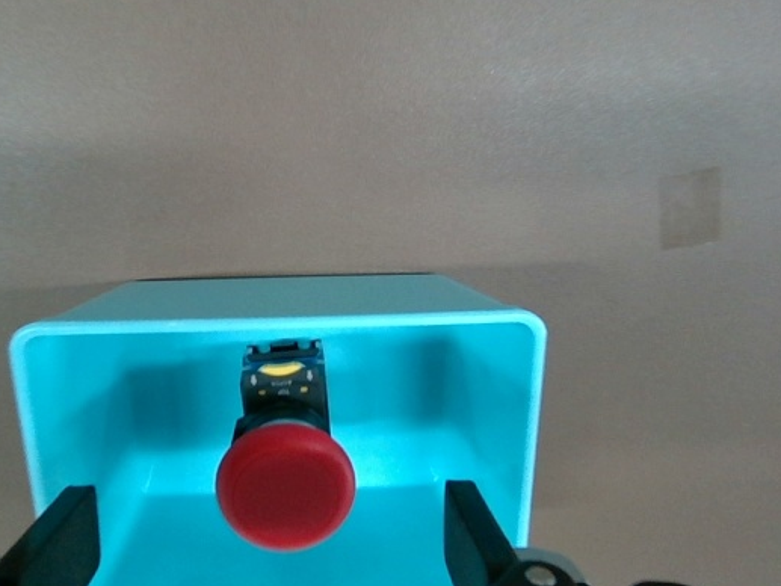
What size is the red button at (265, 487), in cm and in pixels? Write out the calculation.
Actual size ≈ 3.7 cm
Opposite edges: (216, 487), (354, 487)
Apparent size = 354 − 216 = 138 px
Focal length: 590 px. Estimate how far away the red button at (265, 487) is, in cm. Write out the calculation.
Distance from the camera = focal length × actual size ÷ apparent size = 590 × 3.7 ÷ 138 = 15.8 cm
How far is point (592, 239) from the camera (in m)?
0.228
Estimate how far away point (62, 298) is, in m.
0.224
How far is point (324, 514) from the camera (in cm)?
15.8
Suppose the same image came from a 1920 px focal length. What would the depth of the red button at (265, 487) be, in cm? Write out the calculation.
Distance from the camera = focal length × actual size ÷ apparent size = 1920 × 3.7 ÷ 138 = 51.5 cm
